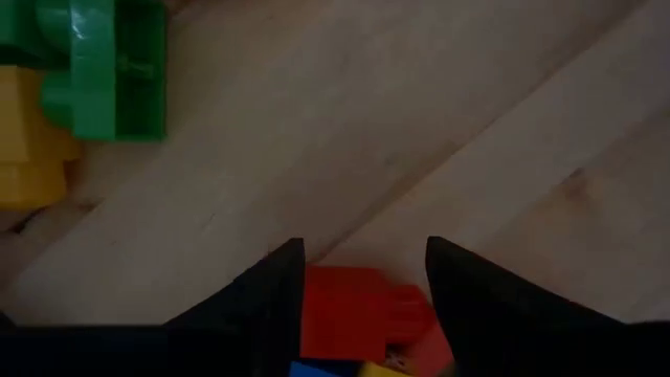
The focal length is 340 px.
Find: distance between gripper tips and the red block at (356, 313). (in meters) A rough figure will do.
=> Distance is 0.06 meters.
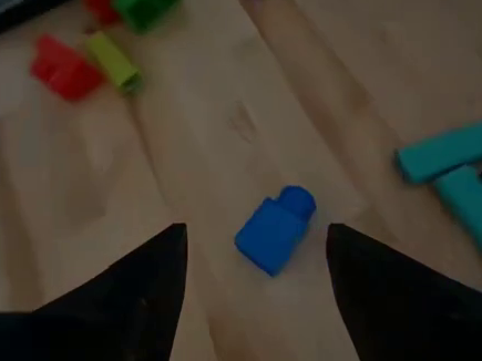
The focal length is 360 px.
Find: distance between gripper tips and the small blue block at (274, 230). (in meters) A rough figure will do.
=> Distance is 0.13 meters.
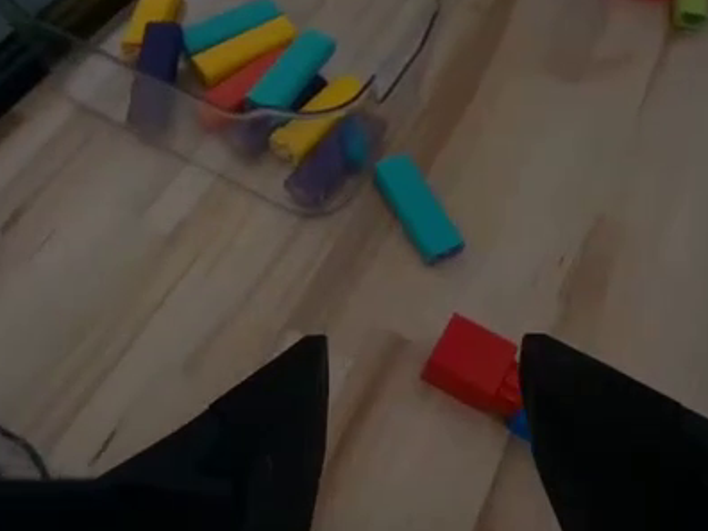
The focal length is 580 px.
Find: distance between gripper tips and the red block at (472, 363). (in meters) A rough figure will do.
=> Distance is 0.19 meters.
